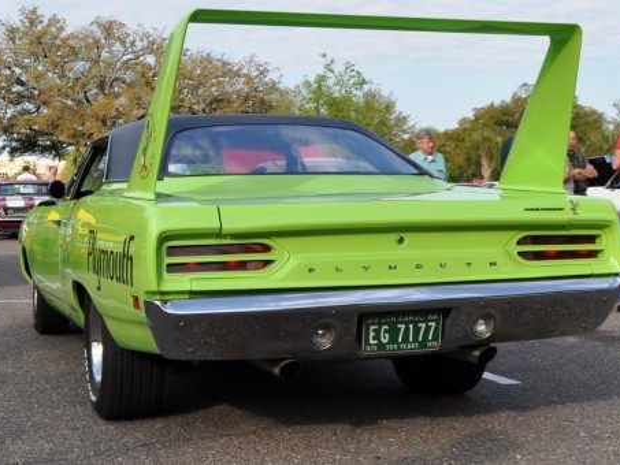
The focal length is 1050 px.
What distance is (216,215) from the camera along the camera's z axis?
12.1ft

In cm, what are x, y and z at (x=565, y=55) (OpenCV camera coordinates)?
(113, -78, 466)

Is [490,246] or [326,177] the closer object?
[490,246]

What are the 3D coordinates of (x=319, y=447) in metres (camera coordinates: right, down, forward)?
(0.04, 0.84, 4.11)

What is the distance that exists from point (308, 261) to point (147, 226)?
1.93 ft

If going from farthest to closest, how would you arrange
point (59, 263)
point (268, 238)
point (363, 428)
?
point (59, 263), point (363, 428), point (268, 238)

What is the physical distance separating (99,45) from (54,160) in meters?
18.5

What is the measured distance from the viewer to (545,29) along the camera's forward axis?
4.61 metres

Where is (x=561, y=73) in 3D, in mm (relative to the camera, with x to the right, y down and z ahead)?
(1108, -702, 4656)

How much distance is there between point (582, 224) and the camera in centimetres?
422

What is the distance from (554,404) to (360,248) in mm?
1565

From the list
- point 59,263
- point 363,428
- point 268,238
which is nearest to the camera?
point 268,238

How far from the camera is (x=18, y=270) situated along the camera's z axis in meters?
12.9

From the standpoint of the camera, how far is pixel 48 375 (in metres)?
5.70

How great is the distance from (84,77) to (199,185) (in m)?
52.1

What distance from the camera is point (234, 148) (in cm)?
505

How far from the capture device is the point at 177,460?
3.94 metres

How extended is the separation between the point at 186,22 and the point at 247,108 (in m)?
48.2

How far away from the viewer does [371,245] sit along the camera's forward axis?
3878 millimetres

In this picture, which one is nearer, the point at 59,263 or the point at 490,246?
the point at 490,246

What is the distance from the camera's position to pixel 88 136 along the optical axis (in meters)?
54.8

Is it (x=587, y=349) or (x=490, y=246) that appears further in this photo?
(x=587, y=349)

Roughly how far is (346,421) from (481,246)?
40.8 inches
